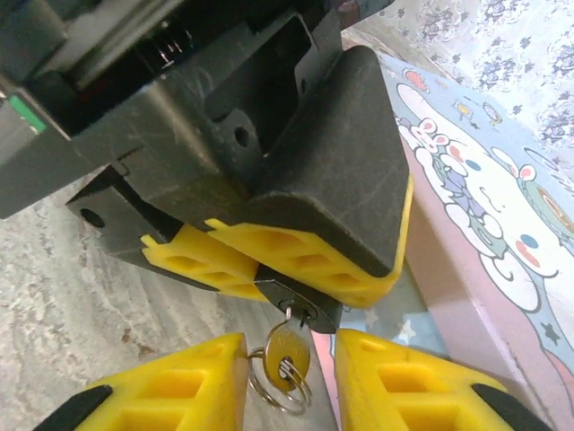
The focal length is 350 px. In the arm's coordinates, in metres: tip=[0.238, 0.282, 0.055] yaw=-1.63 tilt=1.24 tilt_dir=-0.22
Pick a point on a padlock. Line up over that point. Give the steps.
Padlock: at (310, 304)
Where the gripper would land: (292, 348)
Gap right in the image ≈ 0.000 m
Gap up in the image ≈ 0.007 m
Image right, in the arm's axes = (cos(yaw), sin(yaw)) = (cos(-1.63), sin(-1.63)) = (-0.059, -0.998)
Image up, in the arm's axes = (-sin(yaw), cos(yaw)) = (0.998, -0.059)
Move = gap right × image right + gap up × image up = 0.000 × (-0.059, -0.998) + 0.007 × (0.998, -0.059) = (0.007, 0.000) m
New position = tip + move = (0.238, 0.282) + (0.007, 0.000) = (0.245, 0.282) m
Length of the move = √(0.007² + 0.000²) = 0.007 m
Lined up already (within 0.02 m)? 0.007 < 0.02, so yes
